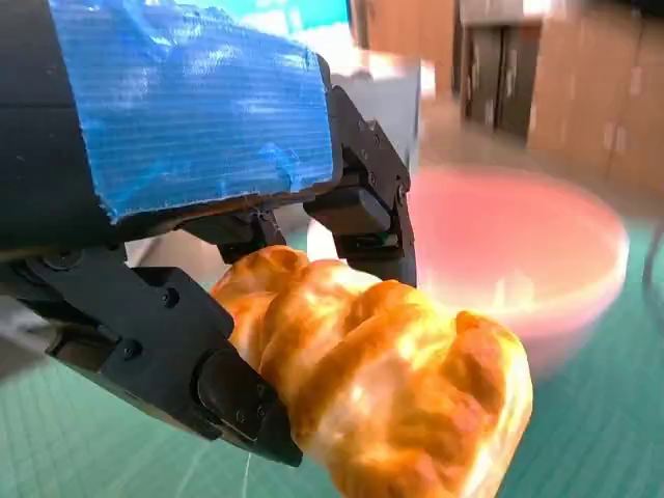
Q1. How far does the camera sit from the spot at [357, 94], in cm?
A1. 108.6 centimeters

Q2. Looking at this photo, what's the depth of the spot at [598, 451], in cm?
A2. 23.2 centimeters

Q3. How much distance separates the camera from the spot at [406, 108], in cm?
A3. 107.9 centimeters

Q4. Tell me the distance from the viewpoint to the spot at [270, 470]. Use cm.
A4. 24.1 centimeters

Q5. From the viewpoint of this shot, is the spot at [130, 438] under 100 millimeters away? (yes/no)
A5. no

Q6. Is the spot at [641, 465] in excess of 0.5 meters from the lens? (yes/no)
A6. no

